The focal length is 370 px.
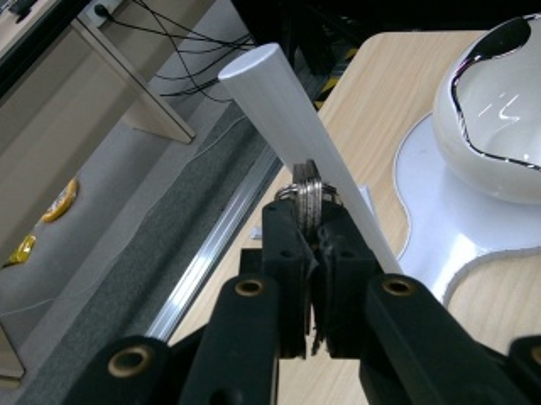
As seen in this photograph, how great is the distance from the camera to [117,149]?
2.008 metres

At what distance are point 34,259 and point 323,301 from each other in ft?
7.031

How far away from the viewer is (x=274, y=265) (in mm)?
80

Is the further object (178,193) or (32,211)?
(178,193)

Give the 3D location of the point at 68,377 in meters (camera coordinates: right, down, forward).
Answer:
(-0.740, 0.641, 1.337)

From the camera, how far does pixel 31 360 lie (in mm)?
1478

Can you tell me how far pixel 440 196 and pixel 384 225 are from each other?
55 millimetres

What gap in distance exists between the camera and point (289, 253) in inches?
3.27

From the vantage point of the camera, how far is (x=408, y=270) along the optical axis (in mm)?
302

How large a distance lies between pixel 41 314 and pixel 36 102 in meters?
0.930

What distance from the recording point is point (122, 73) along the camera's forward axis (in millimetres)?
1366

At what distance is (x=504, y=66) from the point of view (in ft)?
0.925

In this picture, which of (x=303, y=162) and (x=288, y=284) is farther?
(x=303, y=162)

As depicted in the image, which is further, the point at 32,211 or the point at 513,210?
the point at 32,211

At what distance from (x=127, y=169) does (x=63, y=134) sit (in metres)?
0.551

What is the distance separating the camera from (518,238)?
27.7 centimetres

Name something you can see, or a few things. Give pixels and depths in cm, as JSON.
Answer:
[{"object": "white post", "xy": [295, 118], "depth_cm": 13.4}]

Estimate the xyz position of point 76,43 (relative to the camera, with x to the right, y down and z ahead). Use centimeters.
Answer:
(-66.6, -55.0, 125.7)
